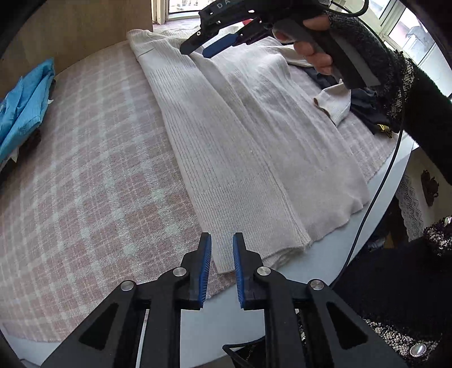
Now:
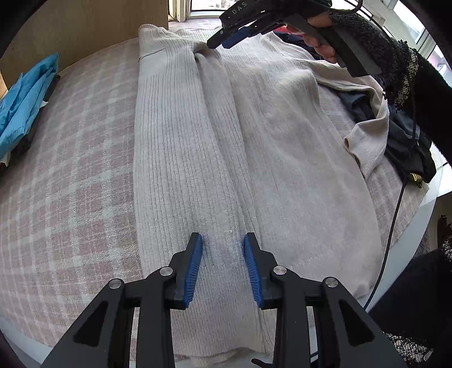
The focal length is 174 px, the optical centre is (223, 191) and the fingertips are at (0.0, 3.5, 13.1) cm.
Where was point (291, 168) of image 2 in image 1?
[278, 119]
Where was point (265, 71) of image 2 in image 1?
[245, 58]
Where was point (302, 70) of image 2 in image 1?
[273, 54]
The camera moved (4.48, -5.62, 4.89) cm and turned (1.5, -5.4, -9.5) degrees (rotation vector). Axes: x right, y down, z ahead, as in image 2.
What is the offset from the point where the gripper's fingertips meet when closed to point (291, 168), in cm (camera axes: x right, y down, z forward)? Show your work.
Match in image 1: (278, 119)
Lens distortion: too large to triangulate
Estimated depth ≈ 16.5 cm
Right of the camera ≈ 6.8 cm
Down from the camera ≈ -2.3 cm
Offset = (right, down, depth) - fingertips = (6.8, -2.3, 16.5) - (0.0, 3.5, 13.1) = (6.8, -5.8, 3.4) cm
Between the fingers? no
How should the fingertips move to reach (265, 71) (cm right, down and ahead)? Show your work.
Match in image 1: (245, 58)
Lens distortion: too large to triangulate
Estimated depth ≈ 20.9 cm
Right of the camera ≈ 6.1 cm
Down from the camera ≈ -17.8 cm
Offset = (right, down, depth) - fingertips = (6.1, -17.8, 20.9) - (0.0, 3.5, 13.1) = (6.1, -21.3, 7.8) cm
Between the fingers? no
